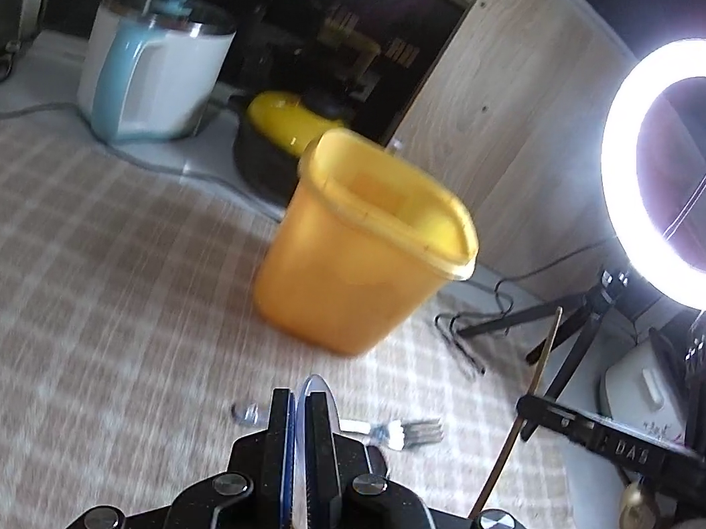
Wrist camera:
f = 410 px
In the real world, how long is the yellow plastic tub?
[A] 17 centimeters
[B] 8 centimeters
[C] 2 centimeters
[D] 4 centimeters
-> [A]
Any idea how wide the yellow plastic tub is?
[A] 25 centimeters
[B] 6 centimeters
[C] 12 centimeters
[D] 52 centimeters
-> [C]
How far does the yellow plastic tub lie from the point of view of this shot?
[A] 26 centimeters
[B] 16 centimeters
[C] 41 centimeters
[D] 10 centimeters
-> [A]
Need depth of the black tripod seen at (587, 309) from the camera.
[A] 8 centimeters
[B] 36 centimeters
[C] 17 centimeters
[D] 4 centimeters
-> [B]
